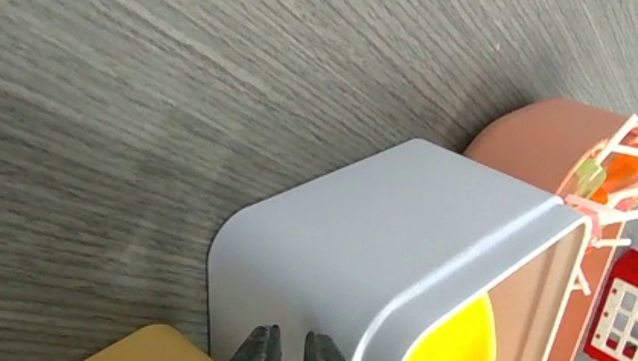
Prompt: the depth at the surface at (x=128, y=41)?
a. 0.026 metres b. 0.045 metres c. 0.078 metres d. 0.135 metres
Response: d

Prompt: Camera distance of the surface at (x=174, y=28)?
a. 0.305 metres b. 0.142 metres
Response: b

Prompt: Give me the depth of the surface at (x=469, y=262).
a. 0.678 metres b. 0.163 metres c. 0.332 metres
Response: b

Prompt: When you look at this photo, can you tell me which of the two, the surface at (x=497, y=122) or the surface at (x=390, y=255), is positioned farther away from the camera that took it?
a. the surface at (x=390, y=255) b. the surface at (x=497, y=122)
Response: b

